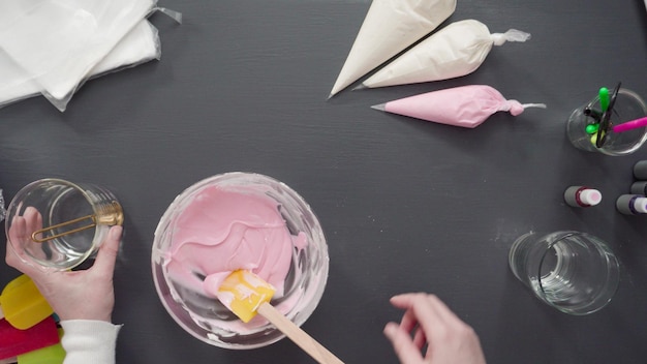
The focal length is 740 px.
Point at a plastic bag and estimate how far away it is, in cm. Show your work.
Position in the image: (456, 105)
Endpoints: (373, 108), (543, 103)
Size in pixels = sqrt((543 - 373)^2 + (108 - 103)^2) = 170 px
Physical size: about 20.6 cm
Depth = focal length * physical size / size in pixels = 740 * 20.6 / 170 = 89.7 cm
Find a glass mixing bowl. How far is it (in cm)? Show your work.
Position in the image: (211, 308)
Endpoints: (172, 316), (316, 219)
Size in pixels = sqrt((316 - 172)^2 + (316 - 219)^2) = 174 px
Physical size: about 20.6 cm
Depth = focal length * physical size / size in pixels = 740 * 20.6 / 174 = 87.6 cm
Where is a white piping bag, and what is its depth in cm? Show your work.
Position in the image: (444, 55)
Endpoints: (358, 88), (529, 34)
Size in pixels = sqrt((529 - 358)^2 + (88 - 34)^2) = 179 px
Physical size: about 21.8 cm
Depth = focal length * physical size / size in pixels = 740 * 21.8 / 179 = 90.1 cm
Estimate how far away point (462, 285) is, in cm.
91.6
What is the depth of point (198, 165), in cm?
89.7
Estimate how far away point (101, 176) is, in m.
0.892
